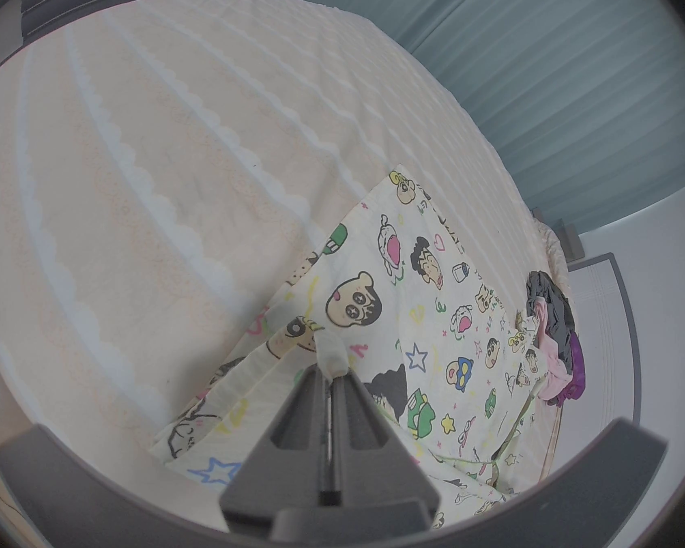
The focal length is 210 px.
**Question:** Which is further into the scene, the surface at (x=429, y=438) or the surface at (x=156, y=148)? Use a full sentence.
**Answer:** For the surface at (x=429, y=438) versus the surface at (x=156, y=148), the deeper object is the surface at (x=429, y=438).

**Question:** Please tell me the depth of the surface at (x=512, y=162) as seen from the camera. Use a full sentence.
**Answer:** From the viewpoint of this photo, the surface at (x=512, y=162) is 103.4 centimetres away.

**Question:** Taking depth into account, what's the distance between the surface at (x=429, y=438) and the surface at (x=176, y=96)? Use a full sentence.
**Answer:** A straight line from the surface at (x=429, y=438) to the surface at (x=176, y=96) would be 39.8 centimetres long.

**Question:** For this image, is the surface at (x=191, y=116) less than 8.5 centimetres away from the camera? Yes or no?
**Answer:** no

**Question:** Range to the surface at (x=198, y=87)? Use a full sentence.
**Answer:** Relative to the camera, the surface at (x=198, y=87) sits at a depth of 12.5 centimetres.

